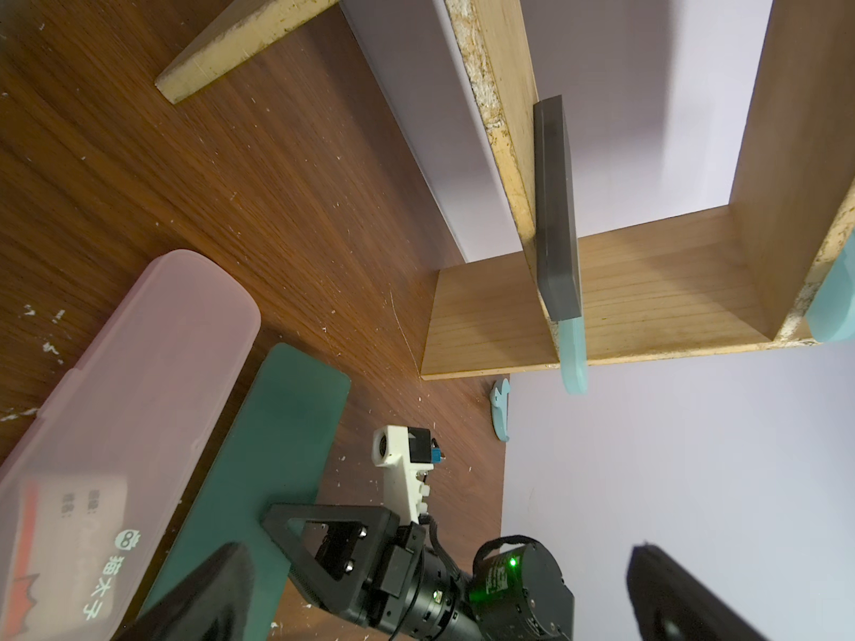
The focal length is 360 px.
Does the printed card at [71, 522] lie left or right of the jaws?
left
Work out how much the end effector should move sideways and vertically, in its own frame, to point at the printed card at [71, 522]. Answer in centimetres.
left 18.5 cm; down 6.0 cm
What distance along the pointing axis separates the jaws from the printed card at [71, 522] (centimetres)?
roughly 5.8 cm
